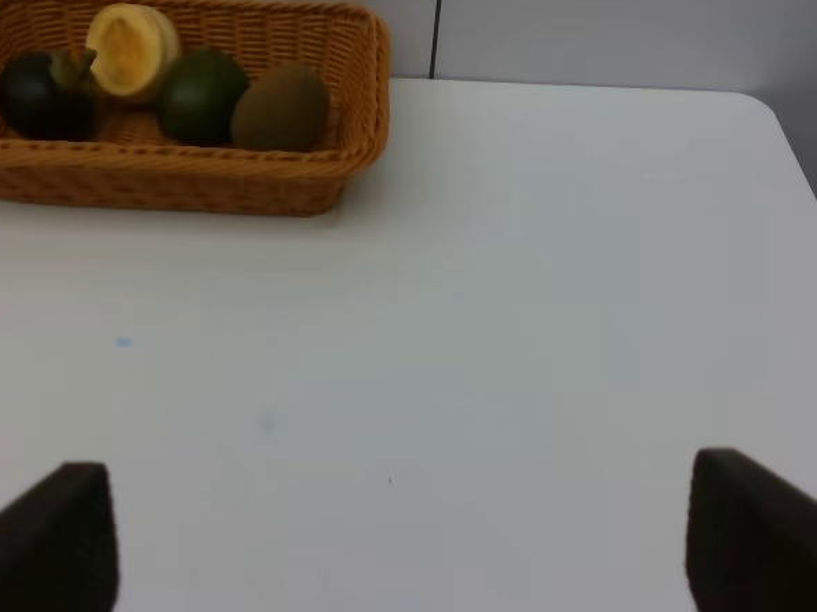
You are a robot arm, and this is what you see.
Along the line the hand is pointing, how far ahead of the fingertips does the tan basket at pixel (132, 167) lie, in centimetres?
approx. 37.3 centimetres
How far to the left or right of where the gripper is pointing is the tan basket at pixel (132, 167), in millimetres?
144 millimetres left
